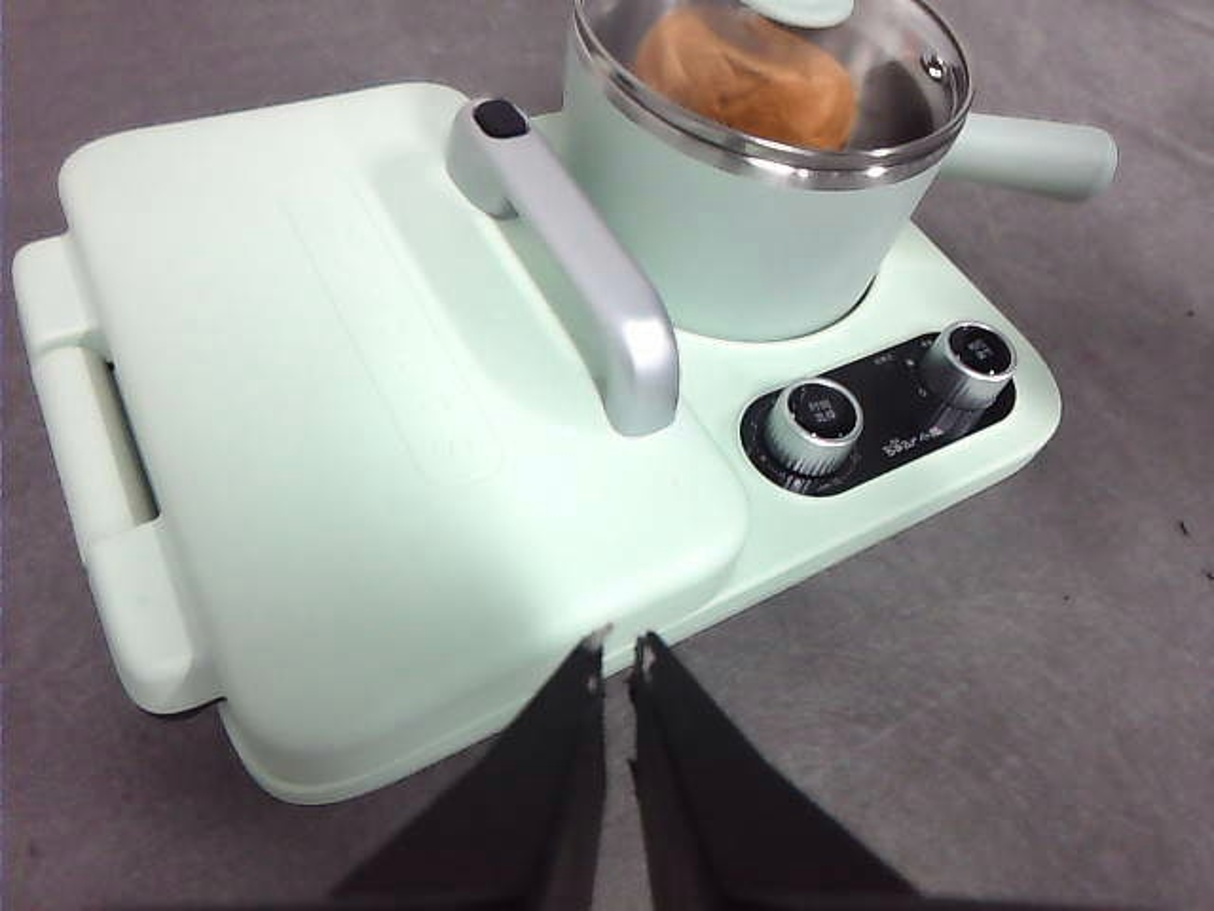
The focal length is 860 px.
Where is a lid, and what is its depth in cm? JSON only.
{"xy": [854, 105], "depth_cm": 34.7}
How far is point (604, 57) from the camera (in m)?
0.302
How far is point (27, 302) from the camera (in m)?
0.295
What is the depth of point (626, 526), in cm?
26.8
